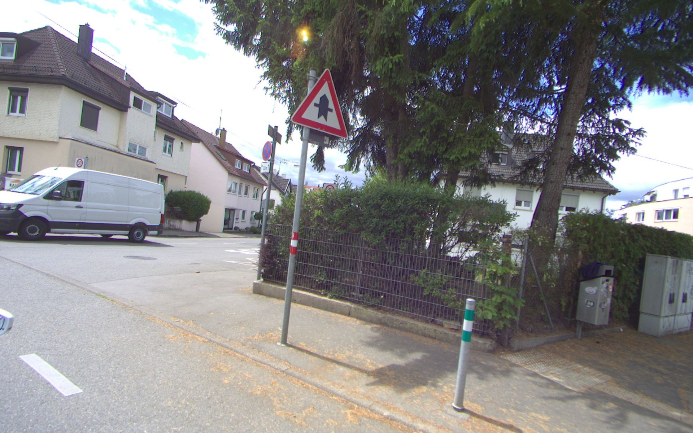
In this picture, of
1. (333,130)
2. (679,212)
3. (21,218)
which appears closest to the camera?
(333,130)

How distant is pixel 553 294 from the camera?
5290 mm

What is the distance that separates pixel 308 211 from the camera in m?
6.37

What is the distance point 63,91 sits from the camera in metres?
18.1

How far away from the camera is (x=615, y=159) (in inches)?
292

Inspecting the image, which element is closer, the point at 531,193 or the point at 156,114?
the point at 156,114

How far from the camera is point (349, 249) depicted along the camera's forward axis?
5.88m

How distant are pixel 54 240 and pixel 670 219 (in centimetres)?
5312

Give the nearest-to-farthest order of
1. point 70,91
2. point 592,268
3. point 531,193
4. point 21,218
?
point 592,268, point 21,218, point 70,91, point 531,193

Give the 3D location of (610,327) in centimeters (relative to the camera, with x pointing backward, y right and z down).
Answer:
(-611, 451, 168)

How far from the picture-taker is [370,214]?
17.8ft

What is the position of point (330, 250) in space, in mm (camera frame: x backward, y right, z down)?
(-6201, -314, 415)

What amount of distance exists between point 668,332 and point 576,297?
252 centimetres

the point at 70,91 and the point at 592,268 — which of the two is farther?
the point at 70,91

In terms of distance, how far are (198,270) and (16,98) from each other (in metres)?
17.9

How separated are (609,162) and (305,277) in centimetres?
668

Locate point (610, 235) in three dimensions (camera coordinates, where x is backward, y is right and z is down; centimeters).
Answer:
(-562, 415, 14)

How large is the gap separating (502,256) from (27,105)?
78.0 ft

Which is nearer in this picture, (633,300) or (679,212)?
(633,300)

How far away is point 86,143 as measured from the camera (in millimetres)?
19017

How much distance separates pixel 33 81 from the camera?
58.5 ft

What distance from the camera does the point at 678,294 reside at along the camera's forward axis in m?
6.55

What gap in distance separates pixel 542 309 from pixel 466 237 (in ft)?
5.01
